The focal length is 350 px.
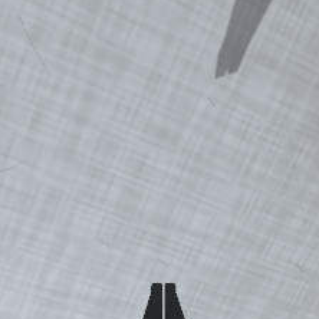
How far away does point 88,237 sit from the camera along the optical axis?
183 mm

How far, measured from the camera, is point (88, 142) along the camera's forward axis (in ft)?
0.570

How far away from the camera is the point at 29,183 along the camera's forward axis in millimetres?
173

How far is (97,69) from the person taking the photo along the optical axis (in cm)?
16.8

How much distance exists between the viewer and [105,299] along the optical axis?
191 millimetres

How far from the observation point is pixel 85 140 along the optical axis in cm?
17.3

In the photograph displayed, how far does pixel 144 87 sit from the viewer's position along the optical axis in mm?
173

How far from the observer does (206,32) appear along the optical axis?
6.78 inches

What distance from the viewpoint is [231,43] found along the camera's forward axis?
17.5 centimetres

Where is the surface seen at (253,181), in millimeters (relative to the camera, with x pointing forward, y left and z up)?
(191, -52, -12)
